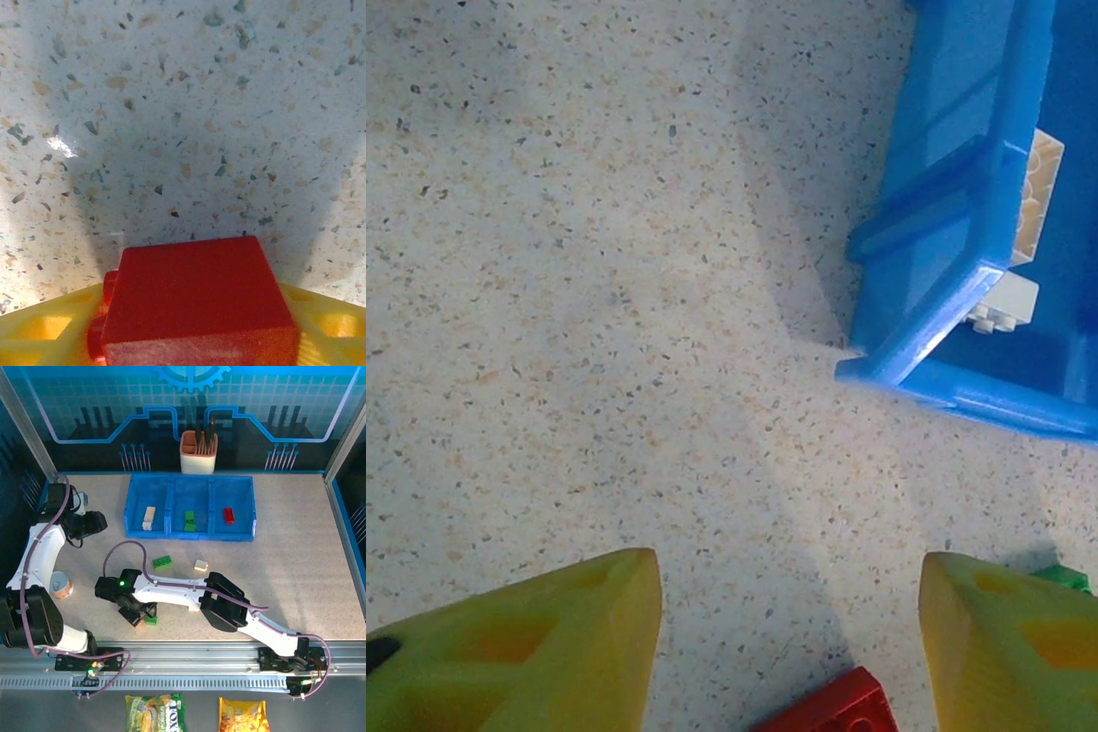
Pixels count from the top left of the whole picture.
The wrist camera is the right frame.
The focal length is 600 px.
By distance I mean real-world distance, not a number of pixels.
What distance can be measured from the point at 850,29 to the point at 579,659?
30.1cm

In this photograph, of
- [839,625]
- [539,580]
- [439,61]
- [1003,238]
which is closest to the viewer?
[539,580]

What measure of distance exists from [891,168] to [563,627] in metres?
0.254

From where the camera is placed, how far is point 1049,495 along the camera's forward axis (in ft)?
0.984

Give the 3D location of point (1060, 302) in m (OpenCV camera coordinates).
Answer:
(0.175, -0.034, 0.301)

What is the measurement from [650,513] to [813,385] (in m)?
0.091

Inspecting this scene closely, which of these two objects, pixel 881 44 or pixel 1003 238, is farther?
pixel 881 44

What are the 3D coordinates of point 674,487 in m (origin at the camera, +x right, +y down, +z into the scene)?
(-0.024, 0.051, 0.254)

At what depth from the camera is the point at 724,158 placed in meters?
0.265

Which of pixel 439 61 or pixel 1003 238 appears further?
pixel 439 61

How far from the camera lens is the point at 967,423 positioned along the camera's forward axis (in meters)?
0.290

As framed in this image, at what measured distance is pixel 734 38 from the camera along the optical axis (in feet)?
0.878

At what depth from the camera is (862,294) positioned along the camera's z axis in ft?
0.880

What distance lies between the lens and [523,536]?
0.240 metres

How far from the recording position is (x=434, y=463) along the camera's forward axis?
234mm

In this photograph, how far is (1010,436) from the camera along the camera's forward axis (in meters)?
0.296

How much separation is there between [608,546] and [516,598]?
0.180 metres
